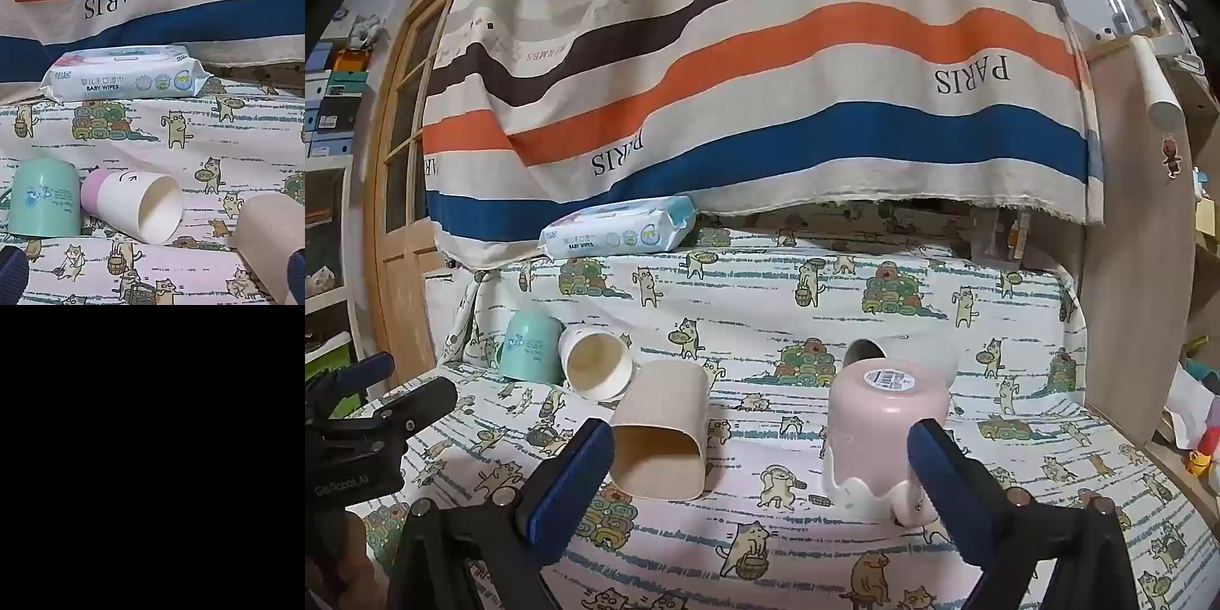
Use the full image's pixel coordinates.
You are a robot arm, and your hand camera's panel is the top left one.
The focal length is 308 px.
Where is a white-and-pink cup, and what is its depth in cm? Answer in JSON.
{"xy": [136, 201], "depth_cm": 30.5}
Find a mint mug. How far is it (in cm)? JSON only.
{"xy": [41, 198], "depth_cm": 32.3}
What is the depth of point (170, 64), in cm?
37.5
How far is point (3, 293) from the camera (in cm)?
8.3
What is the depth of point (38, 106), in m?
0.377
